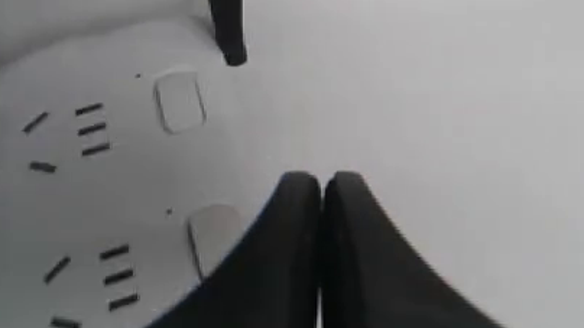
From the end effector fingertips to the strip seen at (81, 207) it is 3.7 inches.
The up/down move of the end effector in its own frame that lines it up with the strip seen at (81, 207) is 1.2 inches down.
